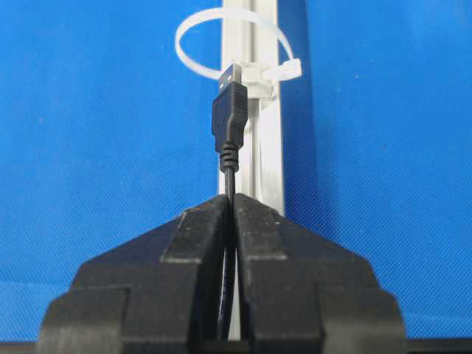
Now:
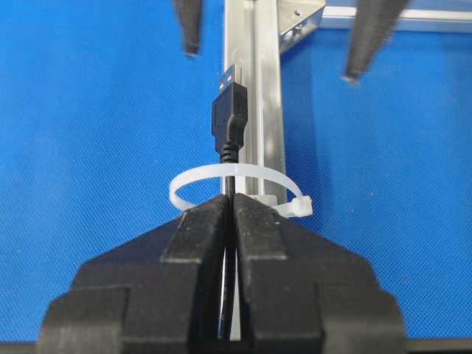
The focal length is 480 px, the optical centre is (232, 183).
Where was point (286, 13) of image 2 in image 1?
out of view
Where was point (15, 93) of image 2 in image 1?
out of view
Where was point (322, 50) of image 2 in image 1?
out of view
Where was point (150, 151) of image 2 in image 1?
[156, 40]
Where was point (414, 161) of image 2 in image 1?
[396, 49]
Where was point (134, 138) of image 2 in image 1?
[142, 29]
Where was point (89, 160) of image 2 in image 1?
[101, 47]
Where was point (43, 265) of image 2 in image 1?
[63, 133]
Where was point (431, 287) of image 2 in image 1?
[407, 152]
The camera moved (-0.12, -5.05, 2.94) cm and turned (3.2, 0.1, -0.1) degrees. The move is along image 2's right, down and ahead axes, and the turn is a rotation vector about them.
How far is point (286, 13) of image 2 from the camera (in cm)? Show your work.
In image 1: out of view, so can't triangulate
Depth by eye ≈ 27.1 cm
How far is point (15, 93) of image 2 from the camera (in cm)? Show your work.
In image 1: out of view, so can't triangulate
Depth by eye ≈ 26.8 cm
